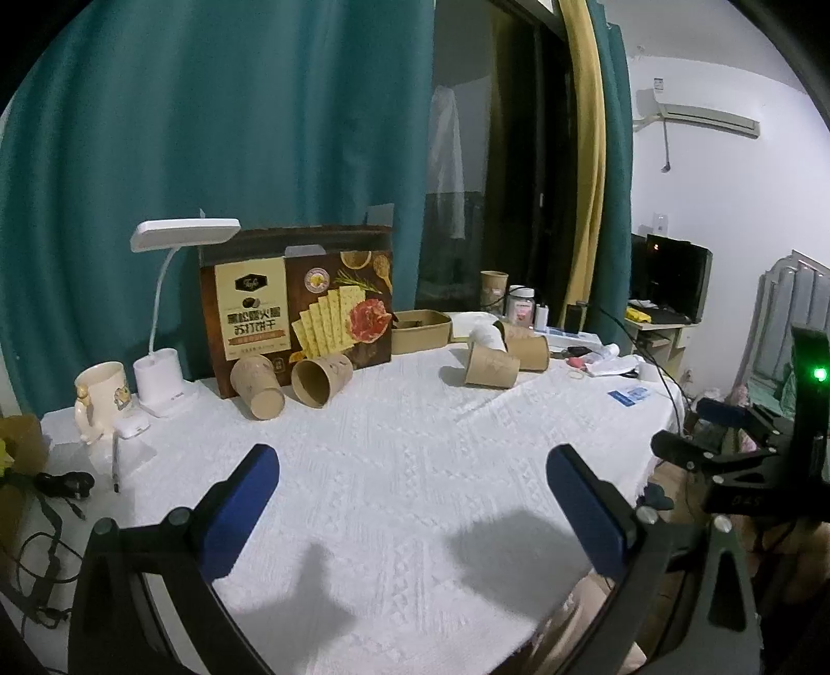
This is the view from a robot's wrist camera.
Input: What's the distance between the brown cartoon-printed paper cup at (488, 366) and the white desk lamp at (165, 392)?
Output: 21.5 inches
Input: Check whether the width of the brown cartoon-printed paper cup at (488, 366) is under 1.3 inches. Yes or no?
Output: no
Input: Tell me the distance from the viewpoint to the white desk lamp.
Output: 16.2 inches
